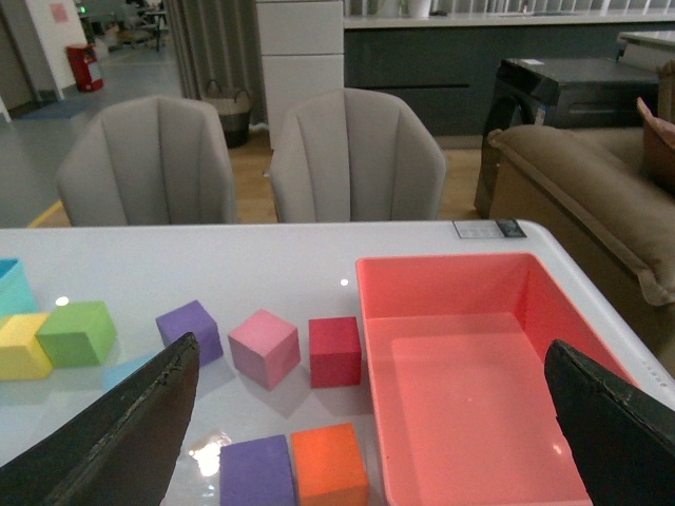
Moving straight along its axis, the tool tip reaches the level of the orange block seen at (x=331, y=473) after 14.7 centimeters.
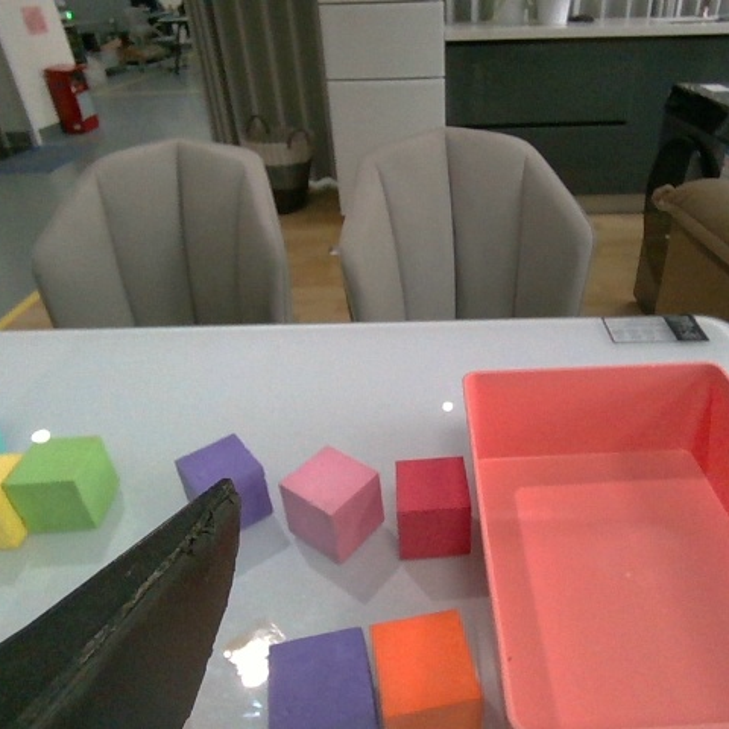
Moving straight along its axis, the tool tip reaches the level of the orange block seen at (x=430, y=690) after 13.6 centimeters.
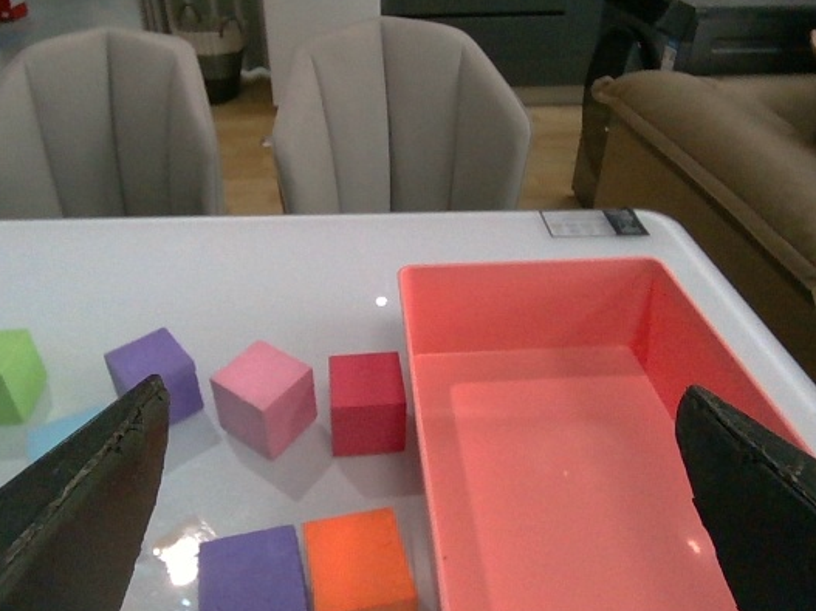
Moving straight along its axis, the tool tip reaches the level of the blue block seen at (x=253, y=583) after 14.1 centimeters.
